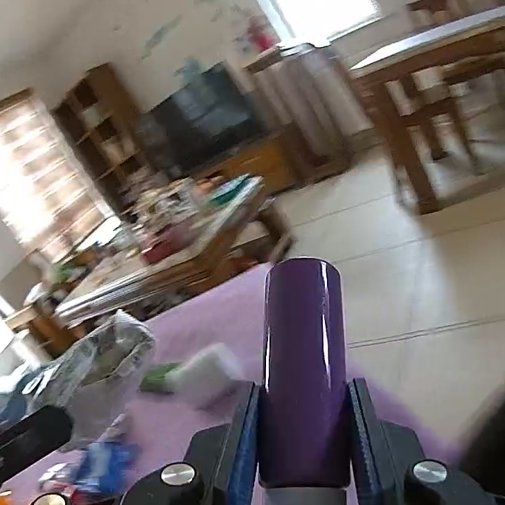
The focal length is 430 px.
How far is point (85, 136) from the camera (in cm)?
372.6
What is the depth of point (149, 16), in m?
3.09
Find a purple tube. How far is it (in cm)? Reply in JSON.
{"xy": [300, 431], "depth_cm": 9.7}
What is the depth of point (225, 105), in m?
3.21
